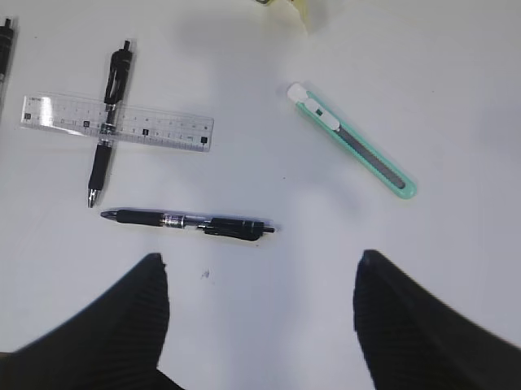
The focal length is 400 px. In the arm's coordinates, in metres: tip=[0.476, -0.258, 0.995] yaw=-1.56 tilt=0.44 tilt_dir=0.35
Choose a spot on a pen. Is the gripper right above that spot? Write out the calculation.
Pen: at (236, 227)
Spot straight below the gripper: (293, 206)
Gap right in the image ≈ -0.045 m
Gap up in the image ≈ -0.017 m
Image right, in the arm's axes = (cos(yaw), sin(yaw)) = (cos(-1.56), sin(-1.56)) = (0.011, -1.000)
Image up, in the arm's axes = (-sin(yaw), cos(yaw)) = (1.000, 0.011)
Move = gap right · image right + gap up · image up = -0.045 · (0.011, -1.000) + (-0.017) · (1.000, 0.011) = (-0.017, 0.045) m
New position = tip + move = (0.476, -0.258) + (-0.017, 0.045) = (0.459, -0.213) m
Length of the move = √((-0.017)² + 0.045²) = 0.048 m
Lined up (within 0.02 m)? 0.048 ≥ 0.02, so no
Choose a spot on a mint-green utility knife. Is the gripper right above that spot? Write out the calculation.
Mint-green utility knife: at (308, 103)
Spot straight below the gripper: (293, 206)
Gap right in the image ≈ 0.012 m
Gap up in the image ≈ 0.083 m
Image right, in the arm's axes = (cos(yaw), sin(yaw)) = (cos(-1.56), sin(-1.56)) = (0.011, -1.000)
Image up, in the arm's axes = (-sin(yaw), cos(yaw)) = (1.000, 0.011)
Move = gap right · image right + gap up · image up = 0.012 · (0.011, -1.000) + 0.083 · (1.000, 0.011) = (0.083, -0.011) m
New position = tip + move = (0.476, -0.258) + (0.083, -0.011) = (0.559, -0.269) m
Length of the move = √(0.083² + (-0.011)²) = 0.084 m
Lined up (within 0.02 m)? 0.084 ≥ 0.02, so no
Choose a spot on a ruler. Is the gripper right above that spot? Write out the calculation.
Ruler: at (66, 114)
Spot straight below the gripper: (293, 206)
Gap right in the image ≈ -0.200 m
Gap up in the image ≈ 0.080 m
Image right, in the arm's axes = (cos(yaw), sin(yaw)) = (cos(-1.56), sin(-1.56)) = (0.011, -1.000)
Image up, in the arm's axes = (-sin(yaw), cos(yaw)) = (1.000, 0.011)
Move = gap right · image right + gap up · image up = -0.200 · (0.011, -1.000) + 0.080 · (1.000, 0.011) = (0.078, 0.201) m
New position = tip + move = (0.476, -0.258) + (0.078, 0.201) = (0.554, -0.057) m
Length of the move = √(0.078² + 0.201²) = 0.216 m
Lined up (within 0.02 m)? 0.216 ≥ 0.02, so no
